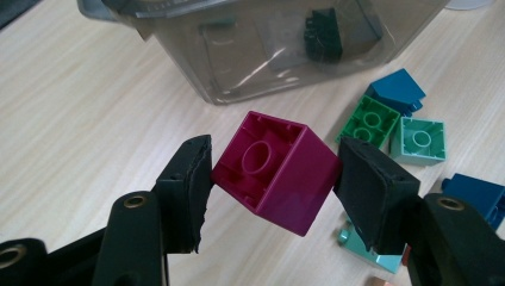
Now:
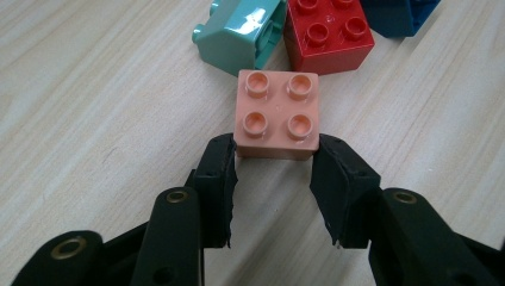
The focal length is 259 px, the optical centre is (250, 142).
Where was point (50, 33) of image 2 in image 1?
[237, 220]
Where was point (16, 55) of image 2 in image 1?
[217, 235]
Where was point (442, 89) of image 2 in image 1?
out of view
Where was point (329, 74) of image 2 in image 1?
hidden
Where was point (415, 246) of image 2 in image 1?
on the gripper
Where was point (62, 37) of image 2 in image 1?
[245, 223]
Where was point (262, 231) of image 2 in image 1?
out of view
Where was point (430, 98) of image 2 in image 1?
out of view
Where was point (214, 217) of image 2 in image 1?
on the gripper
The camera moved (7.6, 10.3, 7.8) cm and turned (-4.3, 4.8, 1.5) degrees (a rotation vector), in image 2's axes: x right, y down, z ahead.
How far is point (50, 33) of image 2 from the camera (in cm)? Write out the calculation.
Match in image 1: (237, 220)
Lens distortion: small
With the camera's turn undone = (237, 220) rotated by (4.3, -4.8, -1.5) degrees = (217, 200)
Parallax in x = 217 - 50 = 167 px
Pixels from centre = 217 - 250 = -33 px
Depth = (focal length * move right - pixels from centre * move ahead) / parallax = (259 * 7.6 - (-33) * 7.8) / 167 = (1968.4 - (-257.4)) / 167 = 2225.8 / 167 = 13.3 cm
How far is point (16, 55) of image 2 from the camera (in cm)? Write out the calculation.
Match in image 1: (217, 235)
Lens distortion: small
With the camera's turn undone = (217, 235) rotated by (4.3, -4.8, -1.5) degrees = (198, 216)
Parallax in x = 198 - 16 = 182 px
Pixels from centre = 198 - 250 = -52 px
Depth = (focal length * move right - pixels from centre * move ahead) / parallax = (259 * 7.6 - (-52) * 7.8) / 182 = (1968.4 - (-405.6)) / 182 = 2374 / 182 = 13.0 cm
